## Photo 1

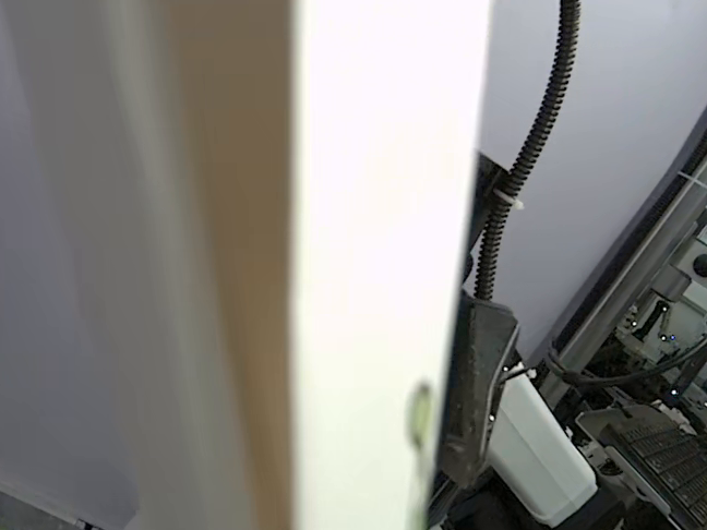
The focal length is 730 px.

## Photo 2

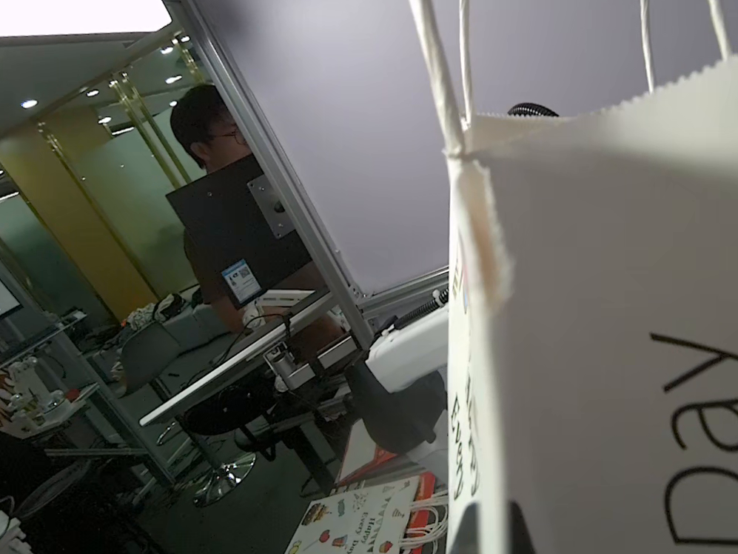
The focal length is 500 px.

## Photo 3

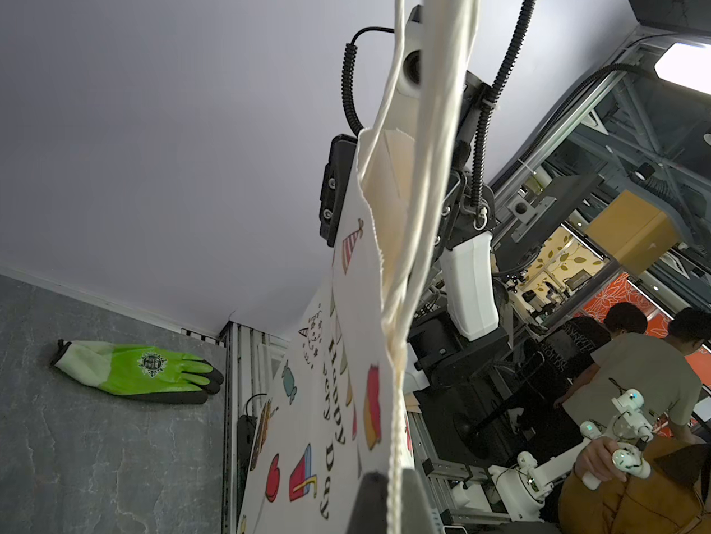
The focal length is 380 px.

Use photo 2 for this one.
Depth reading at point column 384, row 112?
Estimated at 779 mm.
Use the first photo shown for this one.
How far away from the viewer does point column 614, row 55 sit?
750 mm.
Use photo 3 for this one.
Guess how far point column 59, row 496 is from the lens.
Roughly 445 mm.
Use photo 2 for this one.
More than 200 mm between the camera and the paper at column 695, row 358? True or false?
false
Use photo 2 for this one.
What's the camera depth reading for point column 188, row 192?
Looks like 961 mm.
